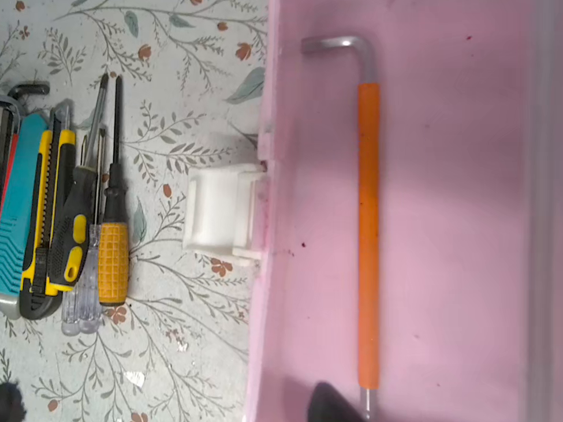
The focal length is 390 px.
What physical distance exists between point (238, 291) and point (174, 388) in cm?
7.9

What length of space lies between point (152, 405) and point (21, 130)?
0.227 metres

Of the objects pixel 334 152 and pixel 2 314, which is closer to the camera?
pixel 334 152

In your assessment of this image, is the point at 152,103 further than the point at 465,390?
Yes

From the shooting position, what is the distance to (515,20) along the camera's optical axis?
24.3cm

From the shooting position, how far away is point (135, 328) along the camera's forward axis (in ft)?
0.888

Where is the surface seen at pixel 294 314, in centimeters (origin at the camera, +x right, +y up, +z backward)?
(0.5, -5.9, -25.3)

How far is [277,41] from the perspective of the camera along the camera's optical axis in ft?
0.622

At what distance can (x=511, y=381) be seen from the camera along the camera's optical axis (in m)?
0.242

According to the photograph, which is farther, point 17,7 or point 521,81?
point 17,7

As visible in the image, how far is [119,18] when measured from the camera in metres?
0.279

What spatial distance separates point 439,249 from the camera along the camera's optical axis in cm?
24.5

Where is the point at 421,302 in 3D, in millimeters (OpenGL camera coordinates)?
(70, -45, -245)

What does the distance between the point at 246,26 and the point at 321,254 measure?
0.150 m

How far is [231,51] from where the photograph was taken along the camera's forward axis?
26.6cm

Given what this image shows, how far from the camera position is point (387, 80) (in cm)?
24.9

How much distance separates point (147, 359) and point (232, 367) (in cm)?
6.2

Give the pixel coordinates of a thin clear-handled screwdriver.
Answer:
(91,278)

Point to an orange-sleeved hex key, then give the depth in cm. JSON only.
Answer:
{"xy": [368, 236], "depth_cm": 24.2}
